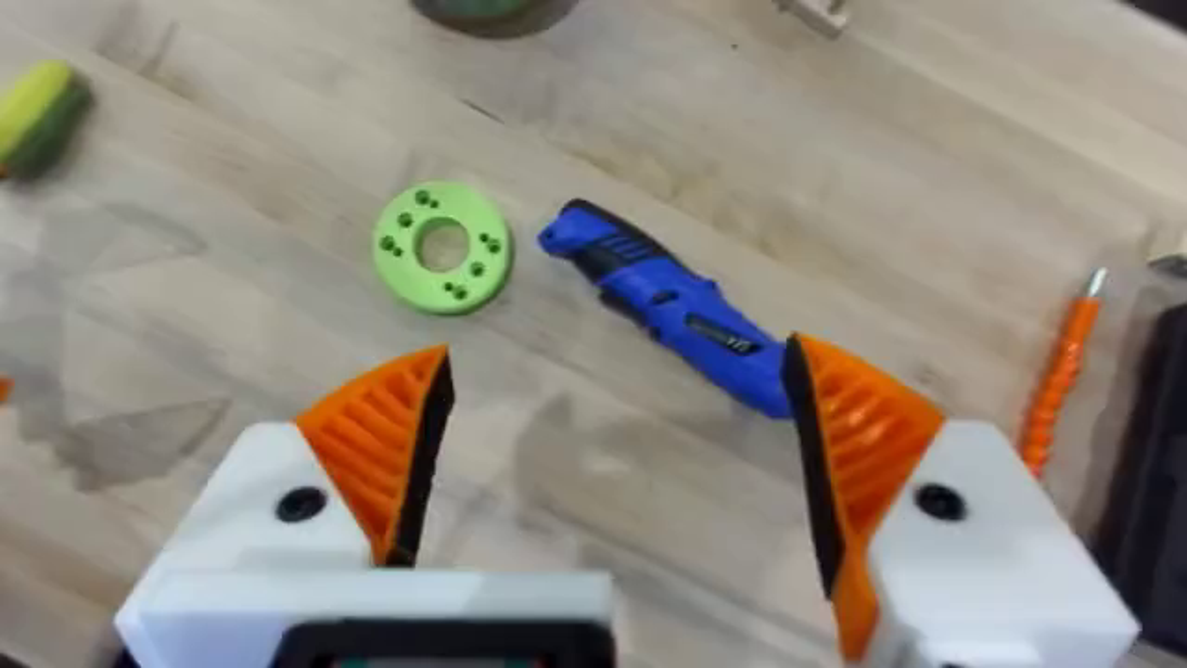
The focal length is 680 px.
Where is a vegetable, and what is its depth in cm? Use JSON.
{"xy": [38, 112], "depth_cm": 43.2}
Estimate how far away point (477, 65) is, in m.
0.484
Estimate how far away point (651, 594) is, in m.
0.443
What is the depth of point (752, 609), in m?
0.445
